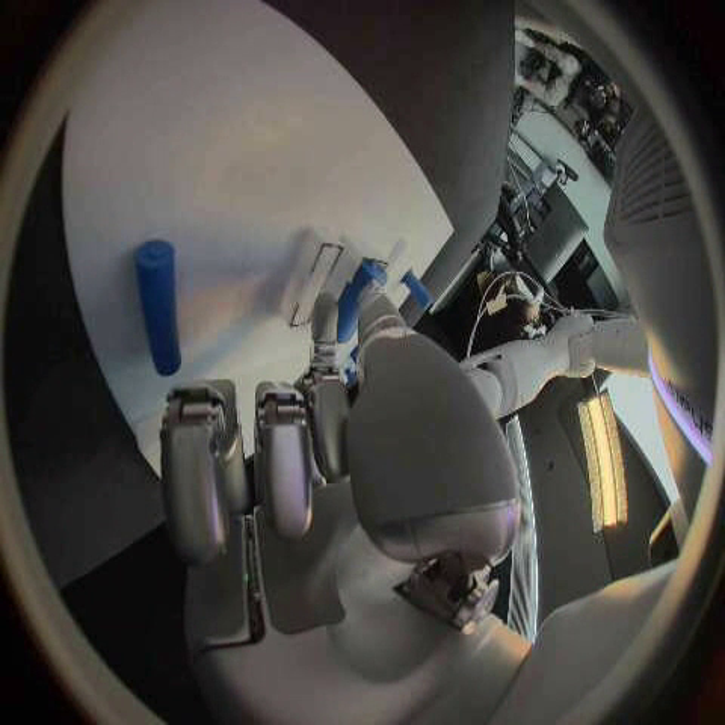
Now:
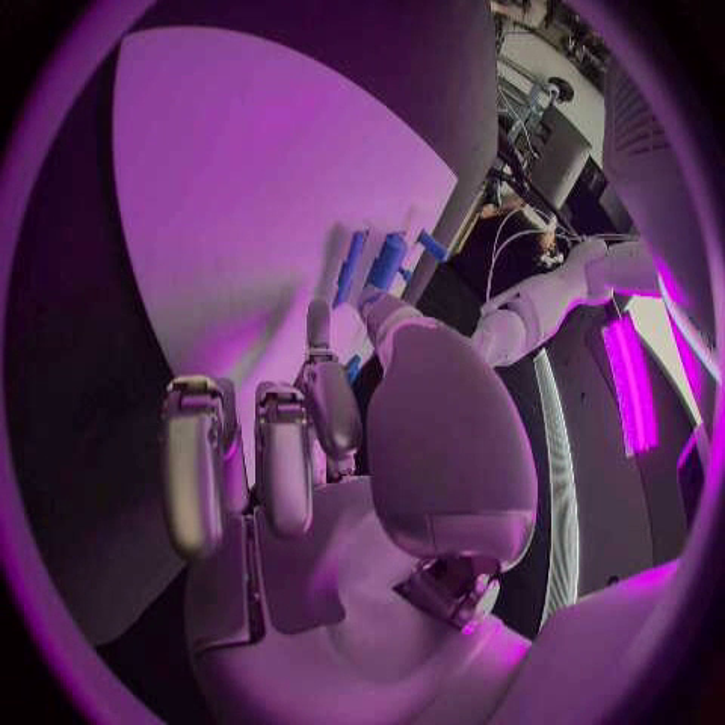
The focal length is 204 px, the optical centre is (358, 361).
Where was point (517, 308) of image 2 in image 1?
[496, 370]
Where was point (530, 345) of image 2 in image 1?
[506, 408]
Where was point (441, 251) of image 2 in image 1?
[428, 301]
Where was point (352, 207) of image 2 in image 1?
[332, 219]
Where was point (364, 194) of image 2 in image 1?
[349, 209]
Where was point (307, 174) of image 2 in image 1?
[282, 162]
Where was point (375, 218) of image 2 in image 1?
[358, 240]
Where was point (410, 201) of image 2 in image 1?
[400, 236]
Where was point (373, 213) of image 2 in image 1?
[357, 235]
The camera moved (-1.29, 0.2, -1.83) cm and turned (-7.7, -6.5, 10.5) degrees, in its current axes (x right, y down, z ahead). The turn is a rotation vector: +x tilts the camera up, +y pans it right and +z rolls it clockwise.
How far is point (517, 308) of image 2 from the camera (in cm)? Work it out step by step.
In image 1: (496, 370)
Lens distortion: too large to triangulate
Estimated depth ≈ 30.6 cm
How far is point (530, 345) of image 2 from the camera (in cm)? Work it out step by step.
In image 1: (506, 408)
Lens distortion: too large to triangulate
Estimated depth ≈ 29.9 cm
